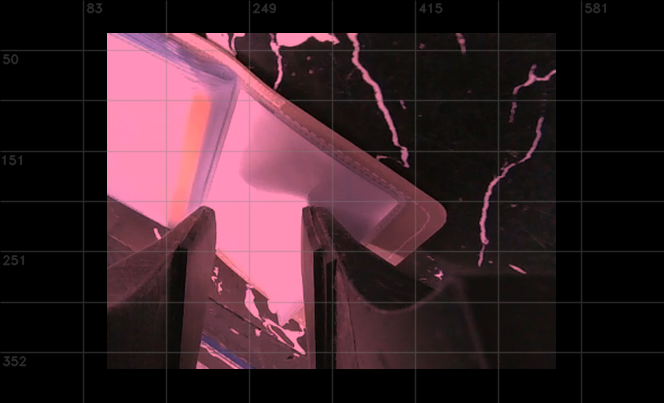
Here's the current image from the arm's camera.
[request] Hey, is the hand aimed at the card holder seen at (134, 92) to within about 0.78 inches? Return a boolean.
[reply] false
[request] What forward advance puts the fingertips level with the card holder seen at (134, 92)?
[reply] about 2 inches
